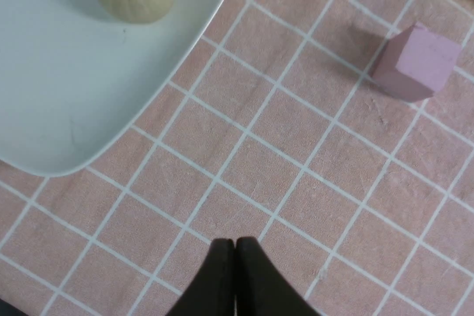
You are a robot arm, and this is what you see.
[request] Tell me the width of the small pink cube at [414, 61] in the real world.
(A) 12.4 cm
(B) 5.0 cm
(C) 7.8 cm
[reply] (B)
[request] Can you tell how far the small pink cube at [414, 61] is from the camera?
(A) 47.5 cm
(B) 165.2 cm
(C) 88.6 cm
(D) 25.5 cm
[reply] (D)
